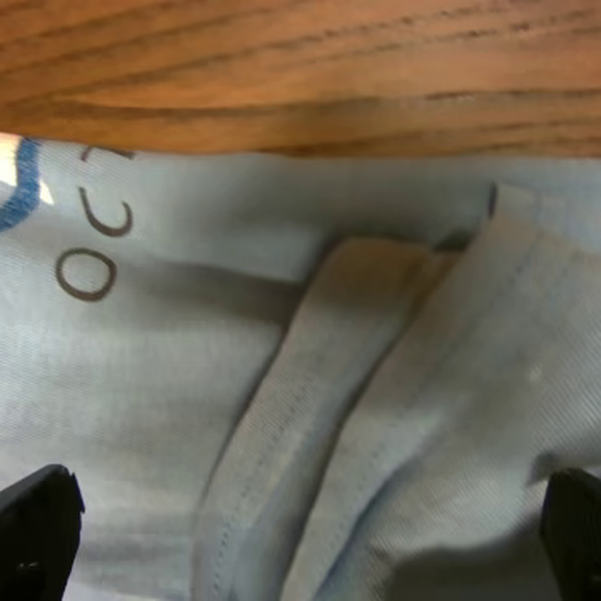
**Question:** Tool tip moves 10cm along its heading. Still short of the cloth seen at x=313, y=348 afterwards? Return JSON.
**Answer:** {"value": false}

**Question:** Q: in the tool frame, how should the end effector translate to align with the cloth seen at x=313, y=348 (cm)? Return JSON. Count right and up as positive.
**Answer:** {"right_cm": 0.0, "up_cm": 0.7}

